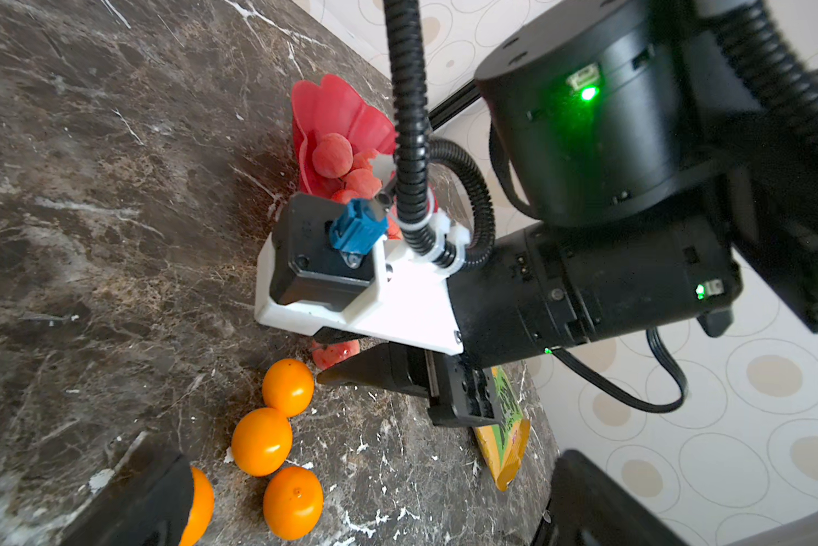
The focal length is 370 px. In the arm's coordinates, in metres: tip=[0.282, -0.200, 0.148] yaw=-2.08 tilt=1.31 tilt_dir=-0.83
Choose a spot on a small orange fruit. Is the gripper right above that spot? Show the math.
Small orange fruit: at (288, 387)
Where the gripper would land: (132, 520)
Offset right in the image ≈ 0.054 m
Offset up in the image ≈ 0.066 m
Image right, in the arm's axes = (cos(yaw), sin(yaw)) = (cos(-2.08), sin(-2.08)) = (-0.487, -0.873)
Image up, in the arm's axes = (-sin(yaw), cos(yaw)) = (0.873, -0.487)
Move = offset right × image right + offset up × image up = 0.054 × (-0.487, -0.873) + 0.066 × (0.873, -0.487) = (0.031, -0.079) m
New position = tip + move = (0.282, -0.200) + (0.031, -0.079) = (0.313, -0.279) m
Distance to move = √(0.031² + (-0.079)²) = 0.085 m
Lined up (within 0.02 m)? 0.085 ≥ 0.02, so no
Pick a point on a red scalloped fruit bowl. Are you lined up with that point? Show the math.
Red scalloped fruit bowl: at (332, 109)
Where the gripper would land: (132, 520)
Offset right in the image ≈ 0.054 m
Offset up in the image ≈ 0.346 m
Image right, in the arm's axes = (cos(yaw), sin(yaw)) = (cos(-2.08), sin(-2.08)) = (-0.487, -0.873)
Image up, in the arm's axes = (-sin(yaw), cos(yaw)) = (0.873, -0.487)
Move = offset right × image right + offset up × image up = 0.054 × (-0.487, -0.873) + 0.346 × (0.873, -0.487) = (0.276, -0.216) m
New position = tip + move = (0.282, -0.200) + (0.276, -0.216) = (0.558, -0.416) m
Distance to move = √(0.276² + (-0.216)²) = 0.350 m
Lined up (within 0.02 m)? 0.350 ≥ 0.02, so no
